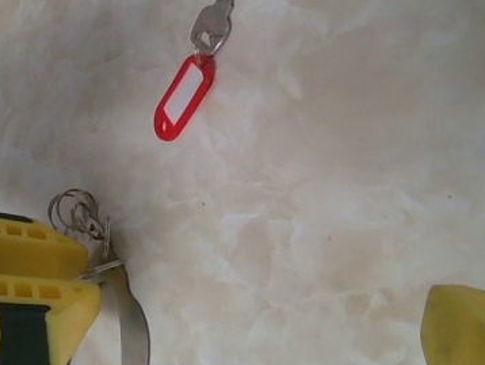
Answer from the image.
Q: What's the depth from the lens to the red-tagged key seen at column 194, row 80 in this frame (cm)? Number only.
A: 26
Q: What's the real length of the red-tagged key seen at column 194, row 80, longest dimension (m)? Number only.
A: 0.05
